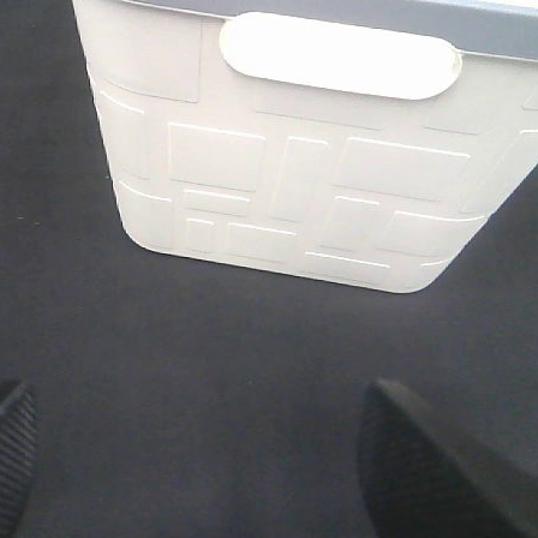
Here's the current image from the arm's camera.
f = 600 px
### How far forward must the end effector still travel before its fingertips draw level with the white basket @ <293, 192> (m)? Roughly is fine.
around 0.20 metres

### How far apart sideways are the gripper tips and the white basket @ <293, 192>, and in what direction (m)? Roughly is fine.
right: 0.05 metres

